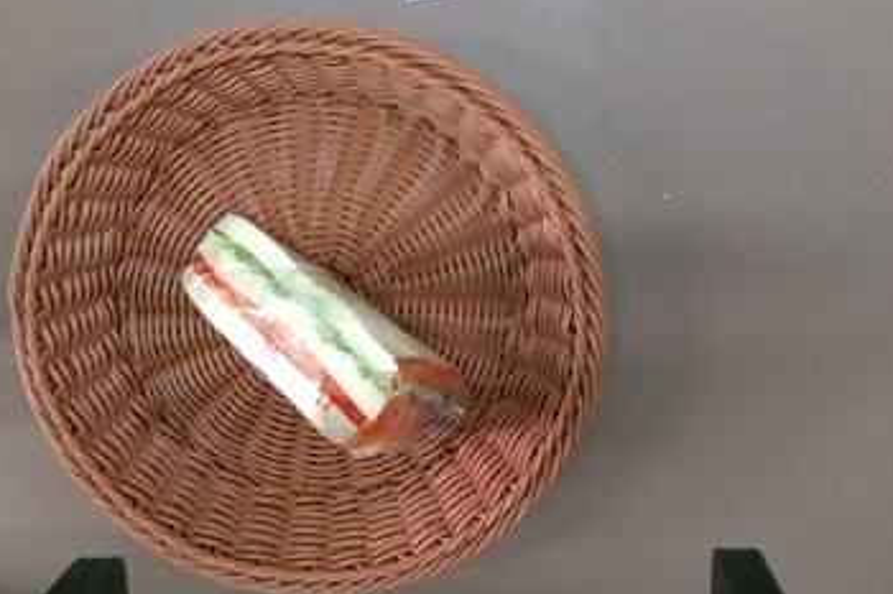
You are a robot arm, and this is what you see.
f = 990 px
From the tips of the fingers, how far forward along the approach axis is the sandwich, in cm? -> 26.9 cm
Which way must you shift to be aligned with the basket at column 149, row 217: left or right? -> left
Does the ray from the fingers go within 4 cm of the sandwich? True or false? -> false
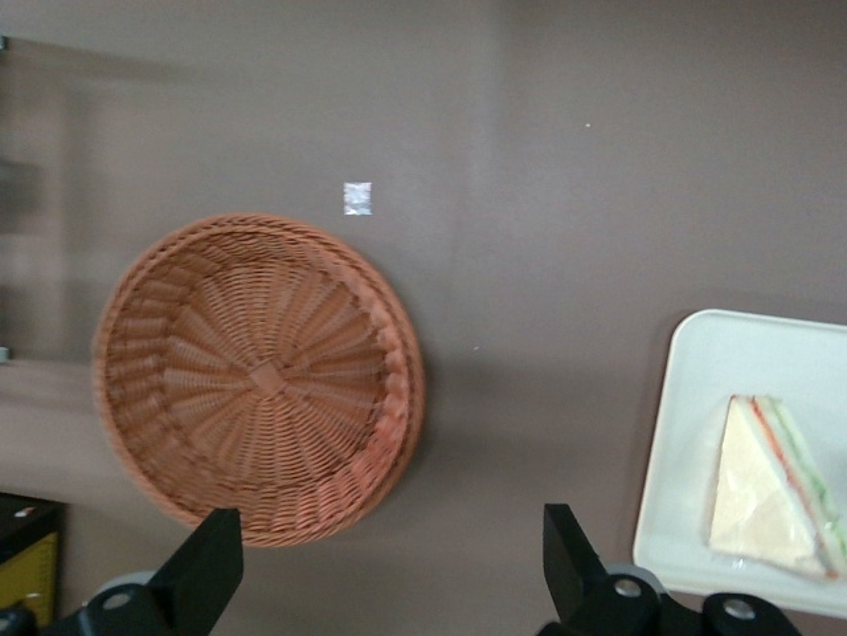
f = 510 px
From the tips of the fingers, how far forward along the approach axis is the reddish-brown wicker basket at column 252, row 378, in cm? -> 31.9 cm
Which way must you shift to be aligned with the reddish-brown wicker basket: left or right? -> left
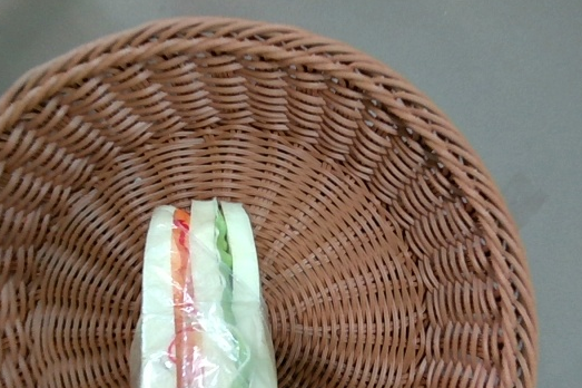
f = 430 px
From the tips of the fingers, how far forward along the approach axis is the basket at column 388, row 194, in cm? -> 8.0 cm
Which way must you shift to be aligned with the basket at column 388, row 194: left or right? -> right
